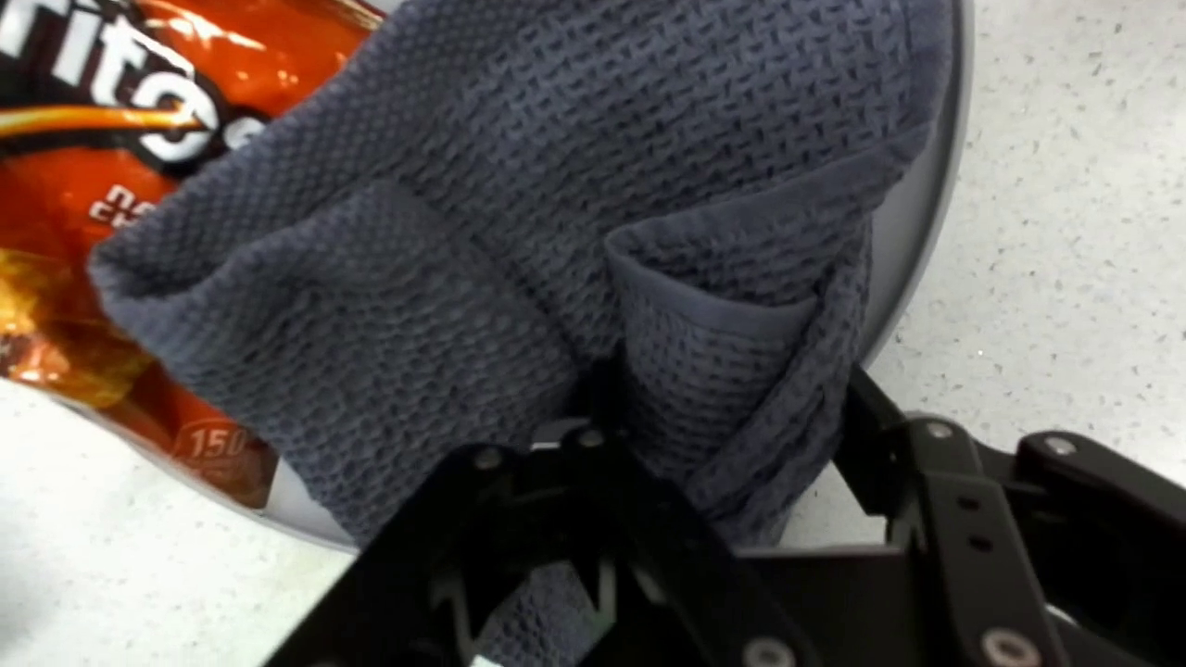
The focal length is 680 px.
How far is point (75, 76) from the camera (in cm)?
12.4
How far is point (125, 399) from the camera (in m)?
0.14
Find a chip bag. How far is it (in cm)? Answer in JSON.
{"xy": [145, 81], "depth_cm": 12.5}
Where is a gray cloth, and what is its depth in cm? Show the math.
Pixel: (578, 177)
Edges: (92, 272), (868, 272)
Span in the image = 868 - 92 = 776 px
True span ~ 15.2 cm
Depth = focal length * true span / span in the image = 680 * 15.2 / 776 = 13.3 cm
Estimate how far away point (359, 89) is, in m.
0.13
